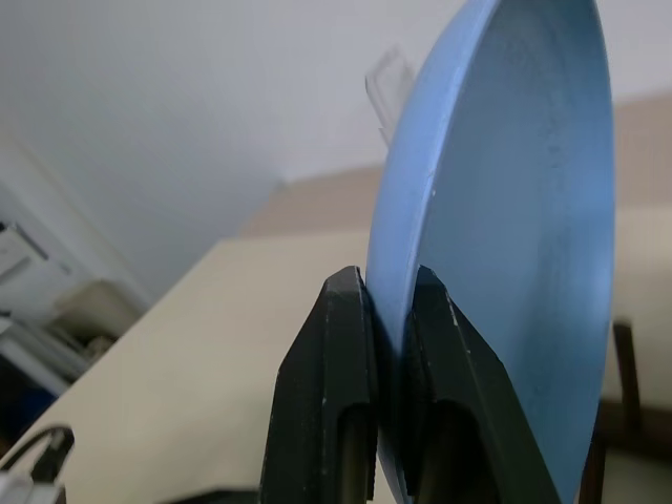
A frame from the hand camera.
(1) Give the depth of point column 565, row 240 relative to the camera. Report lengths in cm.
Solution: 19.3
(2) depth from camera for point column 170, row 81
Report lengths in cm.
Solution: 79.9
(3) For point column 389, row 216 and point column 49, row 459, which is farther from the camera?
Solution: point column 49, row 459
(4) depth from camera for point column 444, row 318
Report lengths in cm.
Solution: 6.9
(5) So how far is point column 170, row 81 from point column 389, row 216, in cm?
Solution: 85.5
